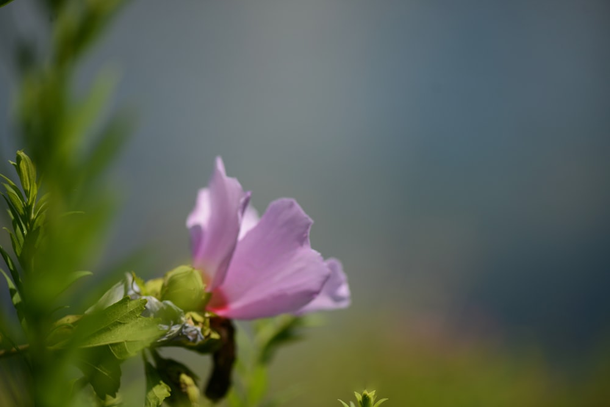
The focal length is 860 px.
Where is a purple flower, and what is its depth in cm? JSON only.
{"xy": [260, 255], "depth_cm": 33.6}
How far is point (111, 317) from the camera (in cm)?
26.4
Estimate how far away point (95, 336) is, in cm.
26.2
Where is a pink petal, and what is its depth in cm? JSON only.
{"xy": [216, 224], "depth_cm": 35.0}
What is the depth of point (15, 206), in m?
0.28
